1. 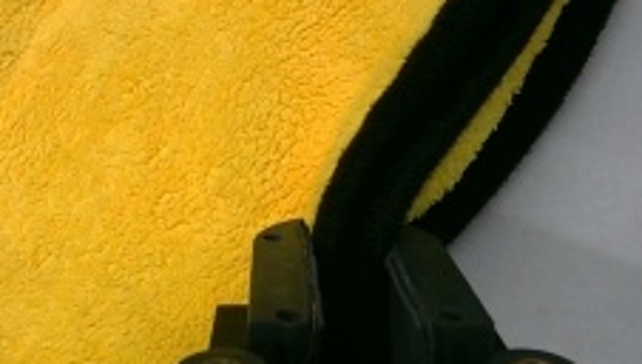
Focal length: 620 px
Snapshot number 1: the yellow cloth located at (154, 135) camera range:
137 millimeters.
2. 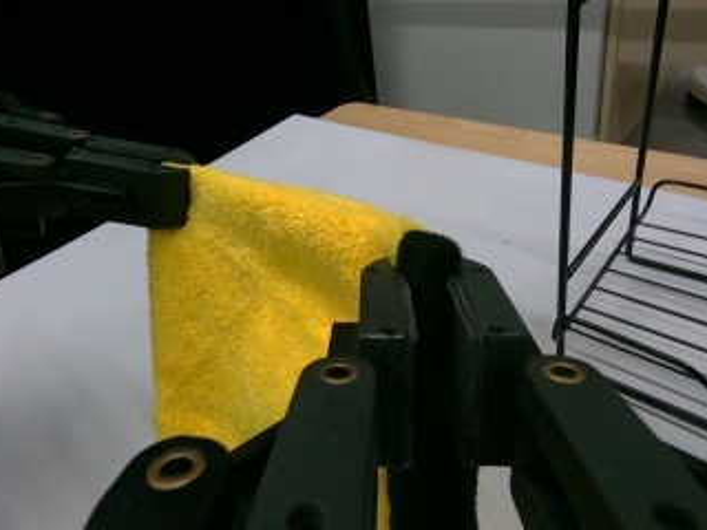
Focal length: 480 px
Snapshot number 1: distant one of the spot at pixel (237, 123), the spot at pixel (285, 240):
The spot at pixel (237, 123).
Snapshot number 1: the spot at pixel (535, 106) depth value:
101 millimeters.
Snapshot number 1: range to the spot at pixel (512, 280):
112 millimeters.
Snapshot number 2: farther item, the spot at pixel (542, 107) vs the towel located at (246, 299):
The spot at pixel (542, 107).
